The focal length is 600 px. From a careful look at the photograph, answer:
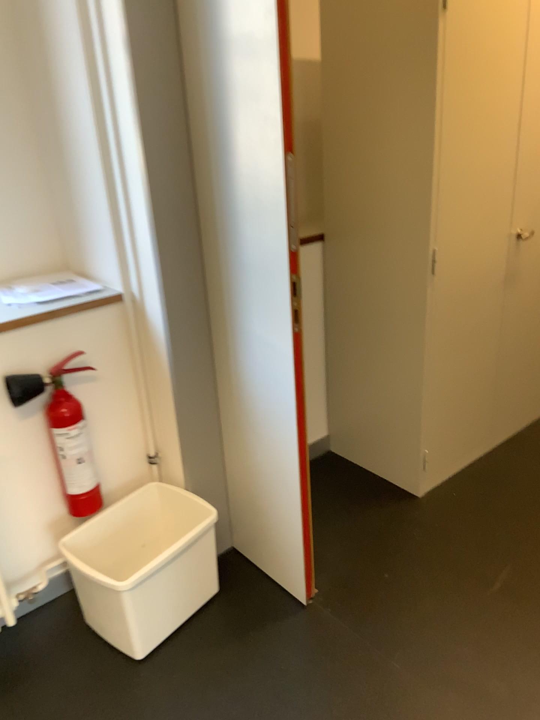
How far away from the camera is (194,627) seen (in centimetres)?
186

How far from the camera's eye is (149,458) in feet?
7.05

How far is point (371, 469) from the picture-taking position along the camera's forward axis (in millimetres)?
2543

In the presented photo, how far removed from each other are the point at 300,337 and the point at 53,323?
3.53 feet

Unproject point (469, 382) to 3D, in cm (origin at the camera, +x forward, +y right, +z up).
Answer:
(249, 83, -13)

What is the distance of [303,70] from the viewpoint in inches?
94.3

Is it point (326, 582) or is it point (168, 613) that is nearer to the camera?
point (168, 613)

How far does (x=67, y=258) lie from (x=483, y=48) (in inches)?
63.0

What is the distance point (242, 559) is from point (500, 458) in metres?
1.23

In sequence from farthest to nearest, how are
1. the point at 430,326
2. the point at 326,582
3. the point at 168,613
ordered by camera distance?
1. the point at 430,326
2. the point at 326,582
3. the point at 168,613

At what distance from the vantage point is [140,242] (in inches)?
69.9

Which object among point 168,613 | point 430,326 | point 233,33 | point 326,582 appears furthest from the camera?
point 430,326

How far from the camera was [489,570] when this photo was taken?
1.99 meters

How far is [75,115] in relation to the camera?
1809mm

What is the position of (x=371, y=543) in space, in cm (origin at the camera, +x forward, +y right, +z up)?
(215, 37, -68)

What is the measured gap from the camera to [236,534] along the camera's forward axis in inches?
84.6

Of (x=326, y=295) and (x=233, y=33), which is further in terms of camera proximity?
(x=326, y=295)

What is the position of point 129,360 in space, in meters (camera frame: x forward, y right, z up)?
(1.98, -0.46, -0.03)

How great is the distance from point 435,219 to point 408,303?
0.31 metres

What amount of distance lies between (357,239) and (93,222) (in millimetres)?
953

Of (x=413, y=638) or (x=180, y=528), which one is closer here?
(x=413, y=638)

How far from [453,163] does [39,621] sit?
2.01 m

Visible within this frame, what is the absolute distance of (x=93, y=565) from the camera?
67.9 inches
